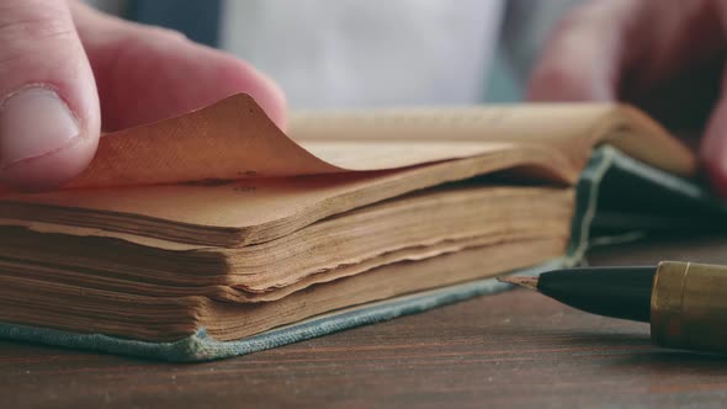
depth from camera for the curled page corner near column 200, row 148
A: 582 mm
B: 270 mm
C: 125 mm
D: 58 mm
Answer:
B
